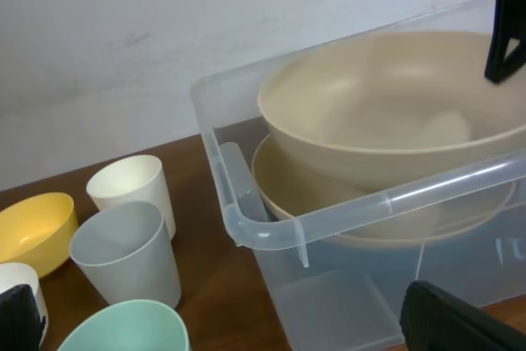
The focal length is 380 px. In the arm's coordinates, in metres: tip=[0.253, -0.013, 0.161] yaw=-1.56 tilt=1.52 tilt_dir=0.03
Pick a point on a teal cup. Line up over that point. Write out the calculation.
Teal cup: at (128, 344)
Spot straight below the gripper: below the image
Offset right in the image ≈ -0.089 m
Offset up in the image ≈ 0.084 m
Image right, in the arm's axes = (cos(yaw), sin(yaw)) = (cos(-1.56), sin(-1.56)) = (0.011, -1.000)
Image up, in the arm's axes = (-sin(yaw), cos(yaw)) = (1.000, 0.011)
Move = offset right * image right + offset up * image up = -0.089 * (0.011, -1.000) + 0.084 * (1.000, 0.011) = (0.083, 0.090) m
Target = tip + move = (0.253, -0.013) + (0.083, 0.090) = (0.336, 0.077) m
Length of the move = sqrt(0.083^2 + 0.090^2) = 0.122 m
Lined up before the move (within 0.02 m)? 0.122 >= 0.02, so no
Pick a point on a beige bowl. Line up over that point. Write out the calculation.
Beige bowl: at (464, 215)
Spot straight below the gripper: below the image
Offset right in the image ≈ 0.112 m
Offset up in the image ≈ 0.096 m
Image right, in the arm's axes = (cos(yaw), sin(yaw)) = (cos(-1.56), sin(-1.56)) = (0.011, -1.000)
Image up, in the arm's axes = (-sin(yaw), cos(yaw)) = (1.000, 0.011)
Move = offset right * image right + offset up * image up = 0.112 * (0.011, -1.000) + 0.096 * (1.000, 0.011) = (0.097, -0.111) m
Target = tip + move = (0.253, -0.013) + (0.097, -0.111) = (0.350, -0.124) m
Length of the move = sqrt(0.097^2 + (-0.111)^2) = 0.147 m
Lined up before the move (within 0.02 m)? 0.147 >= 0.02, so no
